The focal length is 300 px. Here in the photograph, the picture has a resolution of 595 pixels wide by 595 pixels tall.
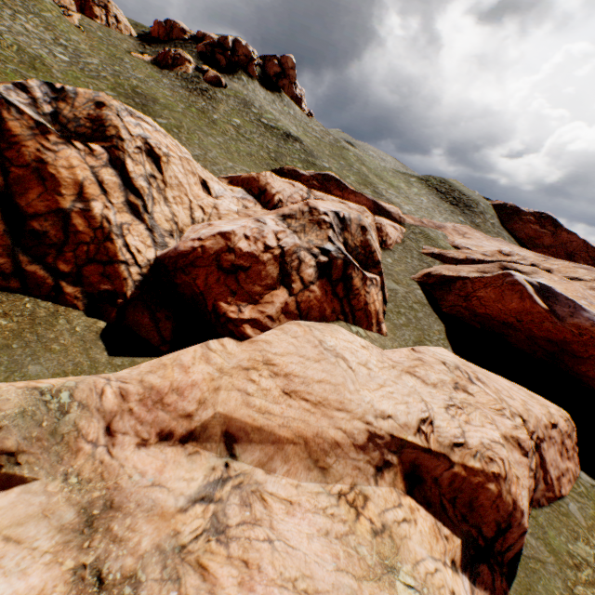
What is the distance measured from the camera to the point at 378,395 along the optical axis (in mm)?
12727

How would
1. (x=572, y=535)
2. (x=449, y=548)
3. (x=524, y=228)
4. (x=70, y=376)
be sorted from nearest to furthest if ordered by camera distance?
1. (x=449, y=548)
2. (x=70, y=376)
3. (x=572, y=535)
4. (x=524, y=228)

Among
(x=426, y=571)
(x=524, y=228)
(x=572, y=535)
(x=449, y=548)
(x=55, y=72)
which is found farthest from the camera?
(x=524, y=228)

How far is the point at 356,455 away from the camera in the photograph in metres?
10.8

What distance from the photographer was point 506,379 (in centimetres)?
1972

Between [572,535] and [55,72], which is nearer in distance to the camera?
[572,535]

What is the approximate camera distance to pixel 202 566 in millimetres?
6816

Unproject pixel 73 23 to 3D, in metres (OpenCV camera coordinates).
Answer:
(-31.71, -38.83, 42.19)

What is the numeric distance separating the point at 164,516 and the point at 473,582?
1020 cm

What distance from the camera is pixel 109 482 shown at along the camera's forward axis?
28.4 feet

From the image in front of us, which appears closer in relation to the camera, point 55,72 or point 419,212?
point 55,72

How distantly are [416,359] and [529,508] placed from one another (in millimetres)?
7412

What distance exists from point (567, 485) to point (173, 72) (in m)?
65.6

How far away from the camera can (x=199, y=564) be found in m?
6.86

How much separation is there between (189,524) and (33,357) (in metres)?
8.38

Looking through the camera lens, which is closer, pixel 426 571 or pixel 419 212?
pixel 426 571

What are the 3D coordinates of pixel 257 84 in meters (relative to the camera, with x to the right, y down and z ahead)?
(-7.48, -40.39, 56.31)

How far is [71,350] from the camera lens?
459 inches

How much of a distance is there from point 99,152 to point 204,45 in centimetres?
5451

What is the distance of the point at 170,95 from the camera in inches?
1599

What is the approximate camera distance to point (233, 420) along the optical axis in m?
10.5

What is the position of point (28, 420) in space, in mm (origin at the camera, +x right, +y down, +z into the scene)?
(-7478, 3422, 8266)

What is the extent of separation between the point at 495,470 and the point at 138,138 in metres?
22.9
